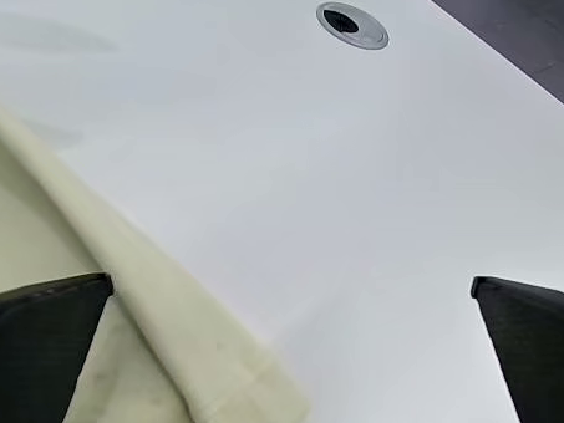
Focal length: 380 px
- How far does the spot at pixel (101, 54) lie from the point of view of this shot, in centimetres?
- It's 22.3 cm away.
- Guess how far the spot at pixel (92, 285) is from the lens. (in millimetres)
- Close to 93 mm.
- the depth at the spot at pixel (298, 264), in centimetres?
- Approximately 16.4 cm.
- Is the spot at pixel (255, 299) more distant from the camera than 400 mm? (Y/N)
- N.
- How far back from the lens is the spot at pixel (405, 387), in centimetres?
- About 13.7 cm.
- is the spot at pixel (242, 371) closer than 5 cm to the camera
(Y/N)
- N.
